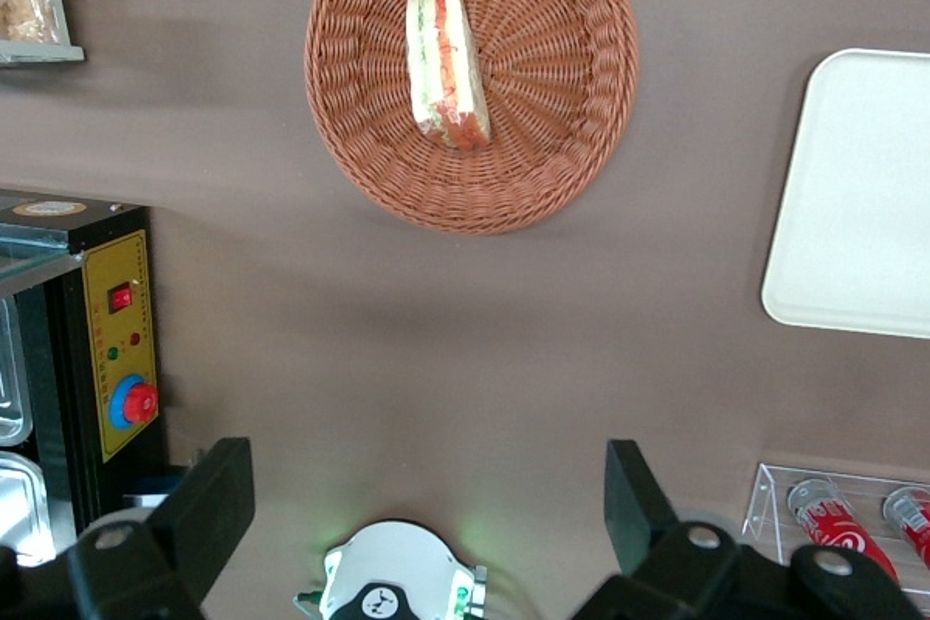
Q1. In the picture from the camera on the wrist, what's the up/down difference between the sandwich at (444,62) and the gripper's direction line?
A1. Up 152 mm.

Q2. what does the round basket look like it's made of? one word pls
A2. Wicker

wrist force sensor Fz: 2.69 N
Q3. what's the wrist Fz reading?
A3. The wrist Fz reading is 2.69 N.

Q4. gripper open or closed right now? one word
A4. Open

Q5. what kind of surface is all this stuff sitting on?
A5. A plain grey-brown flat surface

